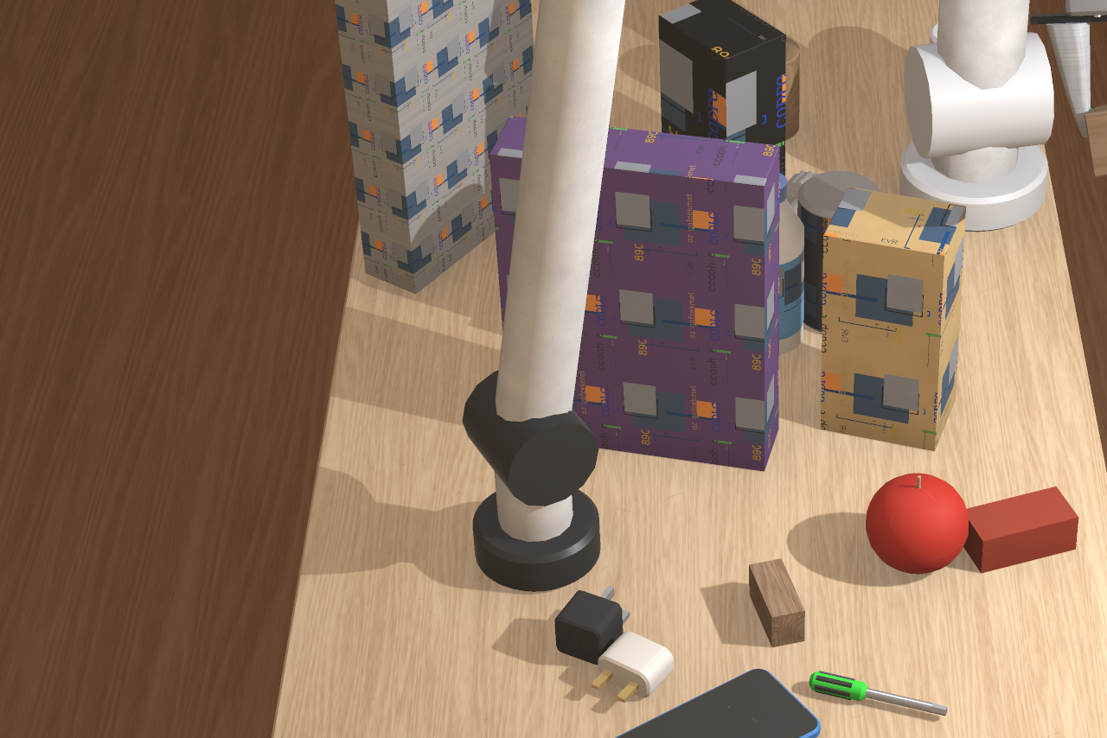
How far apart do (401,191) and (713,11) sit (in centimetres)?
32.1

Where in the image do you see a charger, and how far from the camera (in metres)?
(634, 666), 1.870 metres

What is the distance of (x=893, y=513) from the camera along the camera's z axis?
76.00 inches

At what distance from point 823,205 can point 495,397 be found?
1.186ft

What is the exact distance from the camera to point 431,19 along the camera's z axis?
2.154m

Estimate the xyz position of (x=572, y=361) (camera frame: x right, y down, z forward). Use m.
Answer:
(0.014, -0.005, 1.884)

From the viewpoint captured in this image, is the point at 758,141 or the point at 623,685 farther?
the point at 758,141

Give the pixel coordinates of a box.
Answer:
(673,295)

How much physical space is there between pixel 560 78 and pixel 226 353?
180.9cm

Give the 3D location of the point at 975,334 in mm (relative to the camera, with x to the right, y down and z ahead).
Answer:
(343, -28, 2190)

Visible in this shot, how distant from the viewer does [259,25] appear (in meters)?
4.159

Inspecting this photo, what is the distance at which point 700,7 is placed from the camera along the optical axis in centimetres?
231.3

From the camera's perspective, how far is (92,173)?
3852 mm

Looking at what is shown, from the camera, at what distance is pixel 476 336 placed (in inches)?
87.44

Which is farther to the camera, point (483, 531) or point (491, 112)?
point (491, 112)

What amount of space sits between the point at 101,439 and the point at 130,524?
174 mm

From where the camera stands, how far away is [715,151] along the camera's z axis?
1.941 metres

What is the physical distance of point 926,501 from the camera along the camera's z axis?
1.929 m

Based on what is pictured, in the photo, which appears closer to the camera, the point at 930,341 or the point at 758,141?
the point at 930,341
